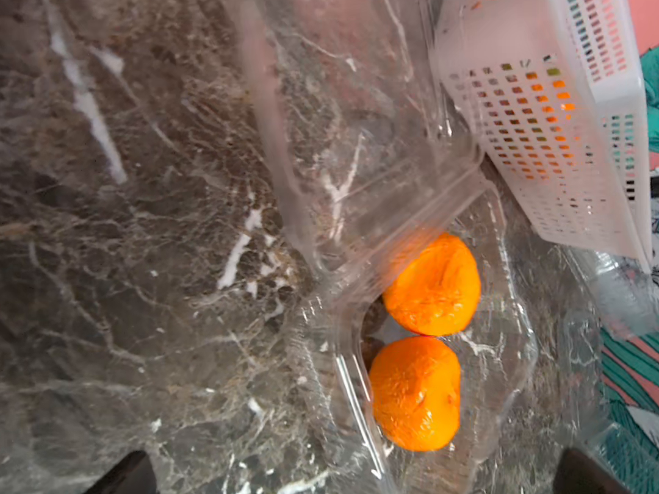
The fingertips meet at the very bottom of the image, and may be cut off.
what's the forward distance to the white basket at [538, 68] from the fingertips along the approach axis
No need to be exact.
approximately 22cm
what's the forward distance to the orange at [416, 365] from the fingertips along the approach axis
No need to be exact.
approximately 10cm
To get my fingers lined up with the orange at [416, 365], which way and how far do I move sideways? No need to be exact.
right 3cm
How far apart sideways are the gripper tips and the white basket at [538, 68], and in what direction? No need to be exact.
right 12cm
